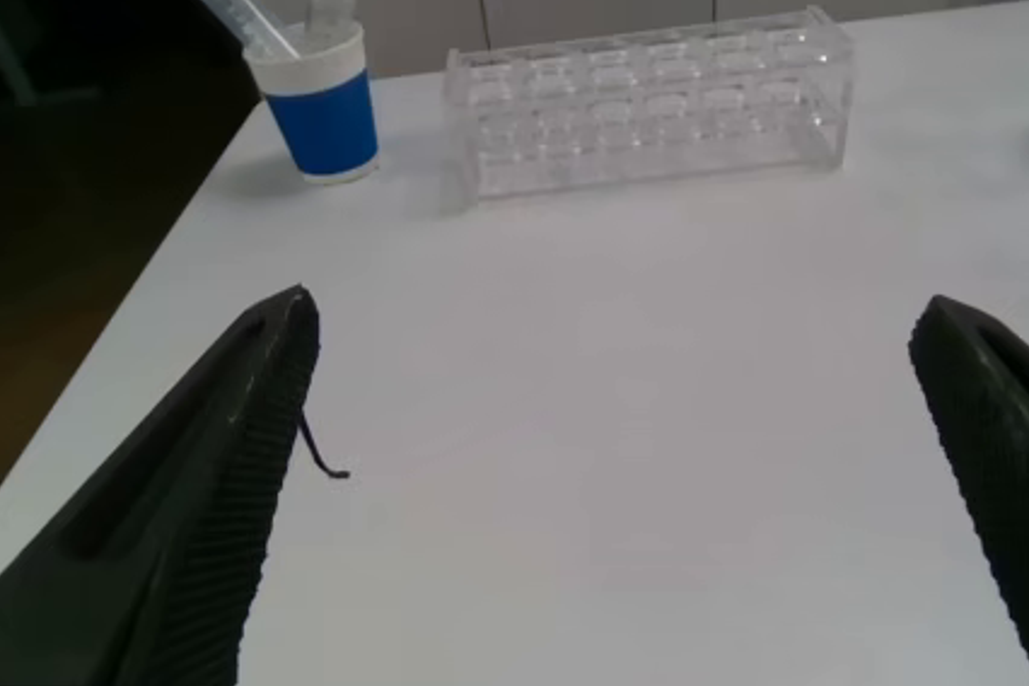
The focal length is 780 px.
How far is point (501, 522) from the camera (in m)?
0.306
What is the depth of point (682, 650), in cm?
25.8
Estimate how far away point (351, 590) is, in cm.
29.2
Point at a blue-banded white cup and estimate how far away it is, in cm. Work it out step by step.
Position in the image: (310, 85)
Edge pixels: (306, 55), (342, 180)
Size in the image = √((342 − 306)² + (180 − 55)²) = 130 px
Real size ≈ 8.6 cm
Depth = focal length × real size / size in the image = 780 × 8.6 / 130 = 51.6 cm
